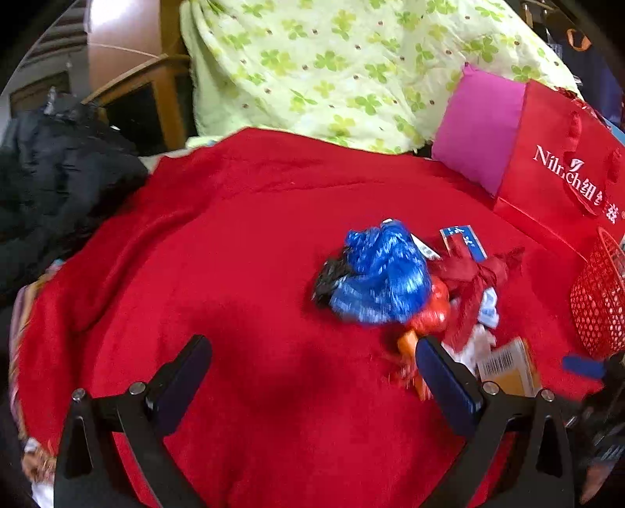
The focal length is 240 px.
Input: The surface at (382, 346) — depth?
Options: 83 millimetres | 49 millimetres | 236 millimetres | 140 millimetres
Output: 236 millimetres
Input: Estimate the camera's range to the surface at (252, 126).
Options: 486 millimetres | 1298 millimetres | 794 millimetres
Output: 794 millimetres
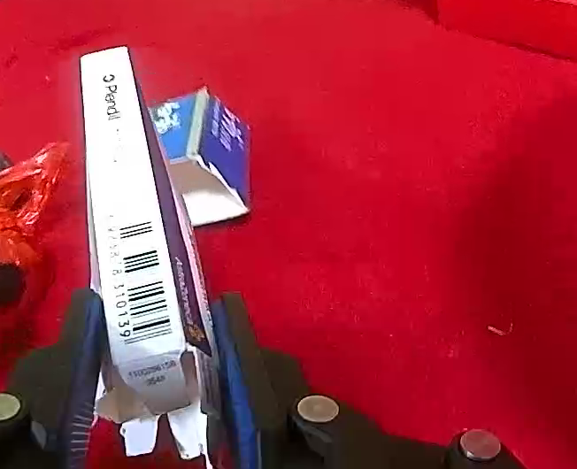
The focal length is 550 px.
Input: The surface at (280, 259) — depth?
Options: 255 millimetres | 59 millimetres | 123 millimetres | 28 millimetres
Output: 255 millimetres
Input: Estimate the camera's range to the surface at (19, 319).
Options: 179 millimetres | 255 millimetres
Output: 255 millimetres
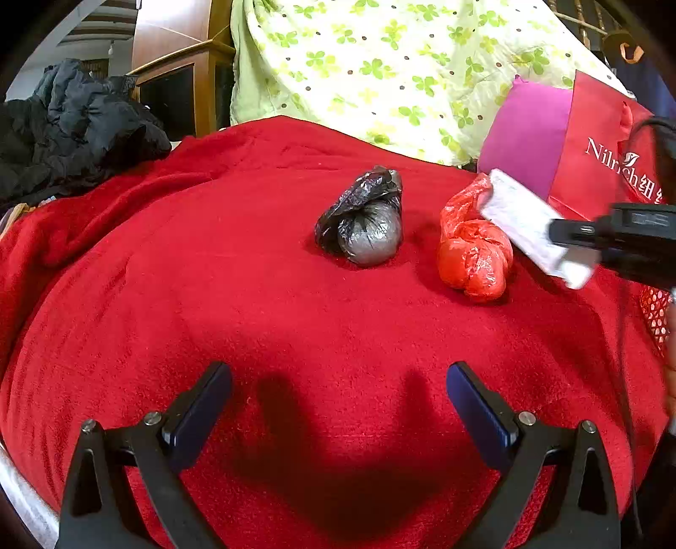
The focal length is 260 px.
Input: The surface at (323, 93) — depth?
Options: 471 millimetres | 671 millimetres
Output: 671 millimetres
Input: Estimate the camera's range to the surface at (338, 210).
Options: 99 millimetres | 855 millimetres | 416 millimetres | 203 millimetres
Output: 203 millimetres
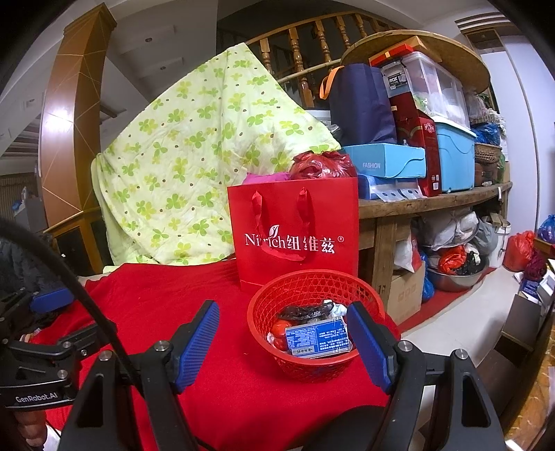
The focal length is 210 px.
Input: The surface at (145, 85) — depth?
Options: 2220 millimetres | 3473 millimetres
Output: 2220 millimetres
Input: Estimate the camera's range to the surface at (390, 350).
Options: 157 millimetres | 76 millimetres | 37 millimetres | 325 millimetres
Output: 76 millimetres
